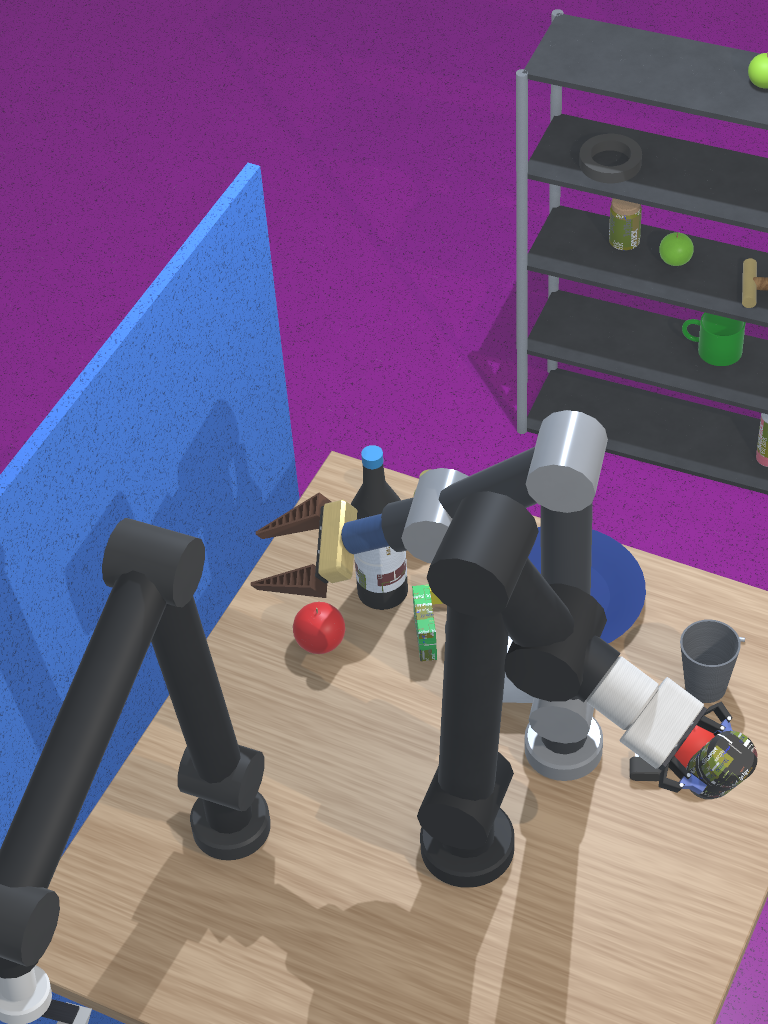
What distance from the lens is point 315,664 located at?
3.091 meters

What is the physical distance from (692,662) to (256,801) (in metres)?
0.631

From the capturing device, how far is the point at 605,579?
10.380ft

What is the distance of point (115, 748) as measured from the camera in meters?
3.145

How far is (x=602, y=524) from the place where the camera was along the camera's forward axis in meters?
4.297

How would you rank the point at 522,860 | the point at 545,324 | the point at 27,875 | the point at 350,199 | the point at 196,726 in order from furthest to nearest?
the point at 350,199 > the point at 545,324 > the point at 522,860 > the point at 196,726 > the point at 27,875

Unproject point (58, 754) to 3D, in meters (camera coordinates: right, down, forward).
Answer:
(-0.351, 0.262, 2.289)

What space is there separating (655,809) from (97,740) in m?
0.917

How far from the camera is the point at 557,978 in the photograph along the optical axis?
2735 millimetres

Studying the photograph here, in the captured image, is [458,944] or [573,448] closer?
[573,448]

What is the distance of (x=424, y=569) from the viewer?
3.200m

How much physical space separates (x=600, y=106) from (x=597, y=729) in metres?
2.600

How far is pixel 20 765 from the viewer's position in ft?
9.426

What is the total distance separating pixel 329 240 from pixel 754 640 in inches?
83.14

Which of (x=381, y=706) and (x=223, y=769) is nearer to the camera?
(x=223, y=769)

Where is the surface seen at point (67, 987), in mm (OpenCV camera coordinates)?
(-412, 619, 2761)

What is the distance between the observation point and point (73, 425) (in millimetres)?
2718

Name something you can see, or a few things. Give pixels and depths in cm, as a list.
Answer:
- cup [708,658]: 302.8 cm
- box [424,623]: 304.6 cm
